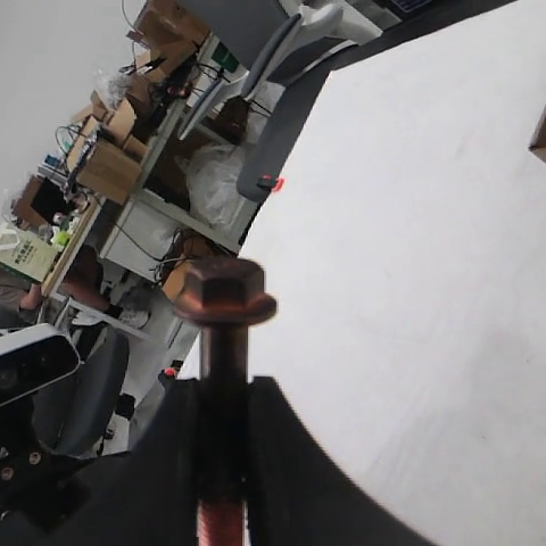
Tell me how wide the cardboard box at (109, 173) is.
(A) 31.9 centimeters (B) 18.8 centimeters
(B) 18.8 centimeters

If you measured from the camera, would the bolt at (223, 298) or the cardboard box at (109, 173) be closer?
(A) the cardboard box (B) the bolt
(B) the bolt

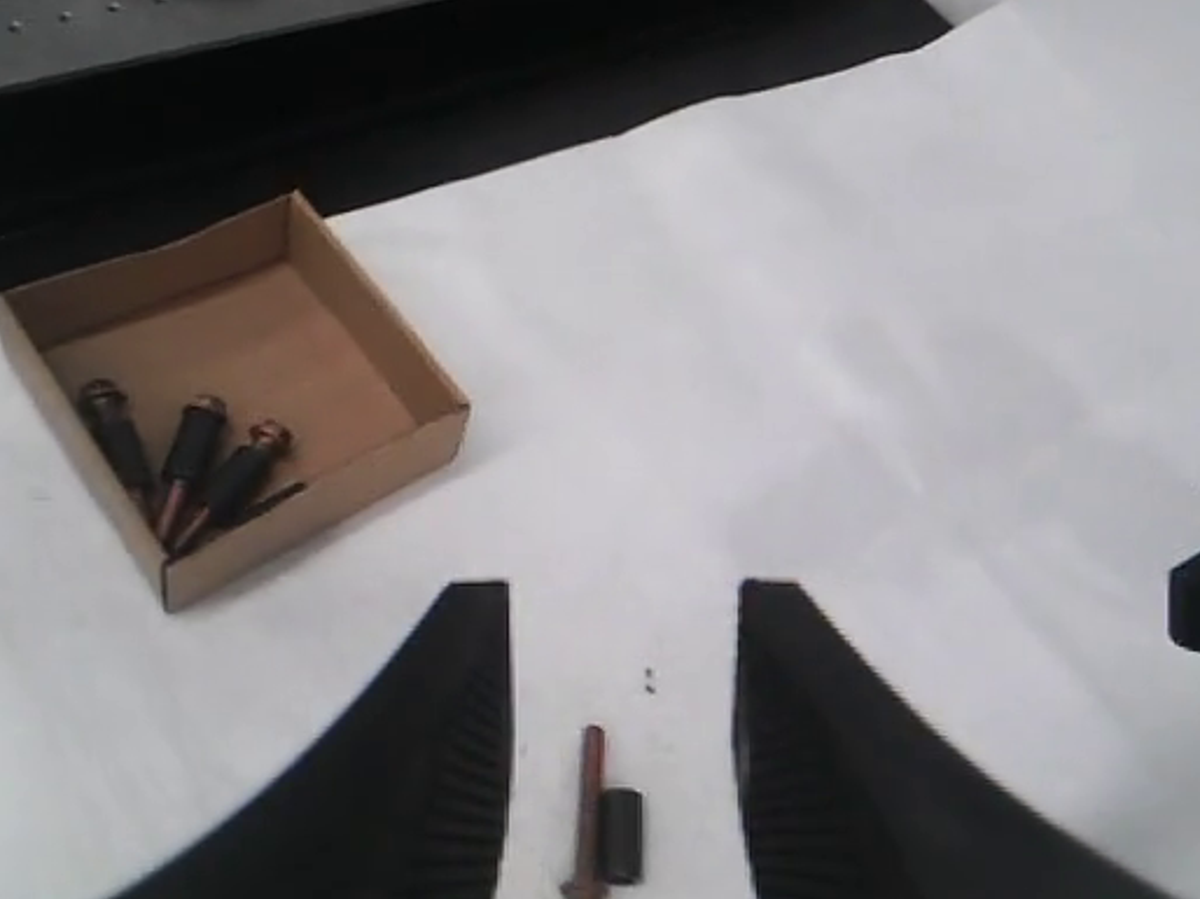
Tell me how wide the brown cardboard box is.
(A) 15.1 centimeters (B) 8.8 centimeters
(A) 15.1 centimeters

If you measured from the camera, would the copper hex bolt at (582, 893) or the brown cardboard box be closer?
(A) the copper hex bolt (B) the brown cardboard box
(A) the copper hex bolt

